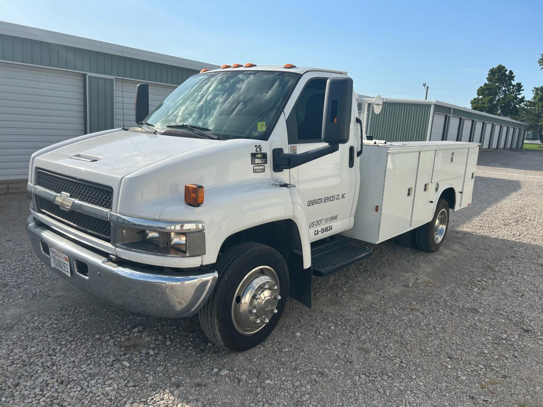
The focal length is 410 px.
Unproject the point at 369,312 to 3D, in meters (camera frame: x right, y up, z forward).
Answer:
(1.04, -1.16, 4.34)

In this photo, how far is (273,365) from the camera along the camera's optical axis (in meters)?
3.29

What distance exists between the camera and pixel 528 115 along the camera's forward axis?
56031mm

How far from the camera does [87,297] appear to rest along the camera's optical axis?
4.21m

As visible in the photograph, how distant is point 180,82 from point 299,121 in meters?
9.45

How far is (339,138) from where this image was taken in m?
3.25

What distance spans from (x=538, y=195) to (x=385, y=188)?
1136 centimetres

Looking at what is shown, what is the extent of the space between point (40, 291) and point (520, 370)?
15.3 ft

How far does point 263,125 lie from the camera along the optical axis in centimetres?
352

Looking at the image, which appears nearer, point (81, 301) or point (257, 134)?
point (257, 134)

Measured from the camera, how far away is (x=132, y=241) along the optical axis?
285 cm

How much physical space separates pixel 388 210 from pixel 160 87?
9.15m

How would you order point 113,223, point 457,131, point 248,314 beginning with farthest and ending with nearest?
point 457,131 > point 248,314 > point 113,223

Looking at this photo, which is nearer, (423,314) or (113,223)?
(113,223)

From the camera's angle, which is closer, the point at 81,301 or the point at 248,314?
the point at 248,314

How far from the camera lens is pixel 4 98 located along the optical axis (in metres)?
9.20

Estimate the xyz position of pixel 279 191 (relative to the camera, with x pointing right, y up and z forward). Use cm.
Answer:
(7, 10, 335)

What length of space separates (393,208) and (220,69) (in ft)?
8.46

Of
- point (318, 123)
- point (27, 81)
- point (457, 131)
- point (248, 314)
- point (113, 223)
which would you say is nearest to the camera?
point (113, 223)

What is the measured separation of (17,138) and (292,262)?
873 cm

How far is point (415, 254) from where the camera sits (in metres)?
6.36

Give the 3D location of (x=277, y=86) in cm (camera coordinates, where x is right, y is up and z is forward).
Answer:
(6, 108, 377)

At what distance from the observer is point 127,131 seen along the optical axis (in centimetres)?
405
